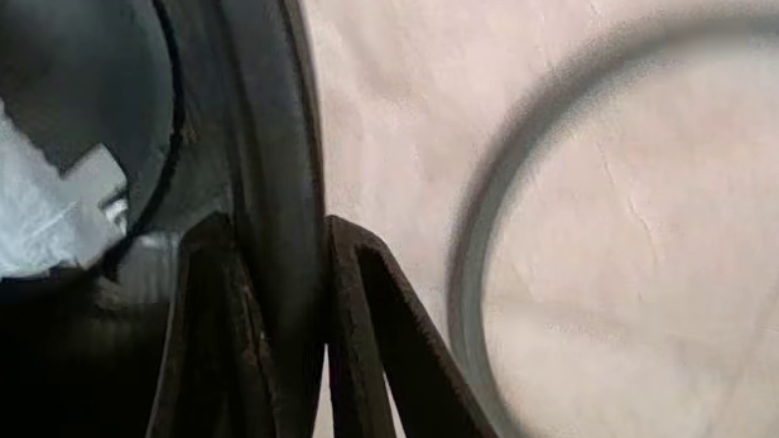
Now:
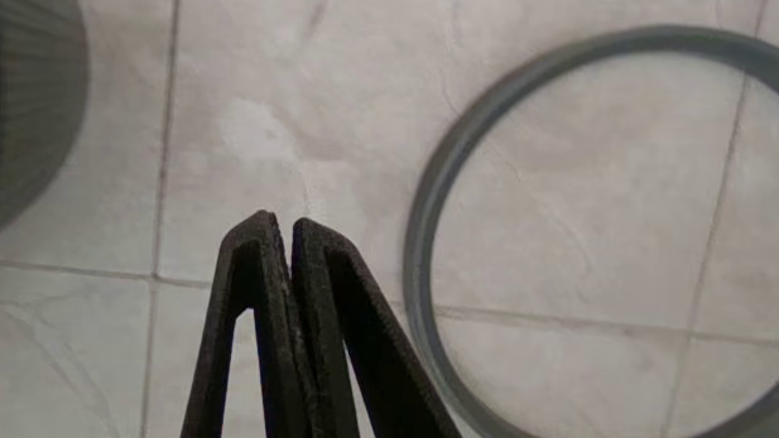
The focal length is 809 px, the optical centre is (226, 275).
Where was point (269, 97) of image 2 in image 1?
[339, 10]
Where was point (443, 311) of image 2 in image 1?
[490, 300]
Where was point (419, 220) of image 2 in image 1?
[486, 188]
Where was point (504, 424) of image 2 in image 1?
[527, 432]
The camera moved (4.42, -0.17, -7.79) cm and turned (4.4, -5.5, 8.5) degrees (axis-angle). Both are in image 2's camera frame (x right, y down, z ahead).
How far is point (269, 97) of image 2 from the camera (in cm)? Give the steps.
Same point in image 1: (339, 10)
Lens distortion: small
Corrected for the turn = (339, 10) rotated by (-4.4, 5.5, -8.5) degrees = (380, 54)
Shift in x = 380 - 269 = 111 px
Pixels from centre = 380 - 226 = 154 px
Depth = (focal length * move right - pixels from centre * move ahead) / shift = (809 * 4.42 - 154 * (-7.79)) / 111 = (3575.78 - (-1199.66)) / 111 = 4775.44 / 111 = 43.0 cm
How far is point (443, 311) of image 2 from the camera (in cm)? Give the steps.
Same point in image 1: (490, 300)
Lens distortion: small
Corrected for the turn = (490, 300) rotated by (-4.4, 5.5, -8.5) degrees = (585, 317)
Shift in x = 585 - 443 = 142 px
Pixels from centre = 585 - 226 = 359 px
Depth = (focal length * move right - pixels from centre * move ahead) / shift = (809 * 4.42 - 359 * (-7.79)) / 142 = (3575.78 - (-2796.61)) / 142 = 6372.39 / 142 = 44.9 cm
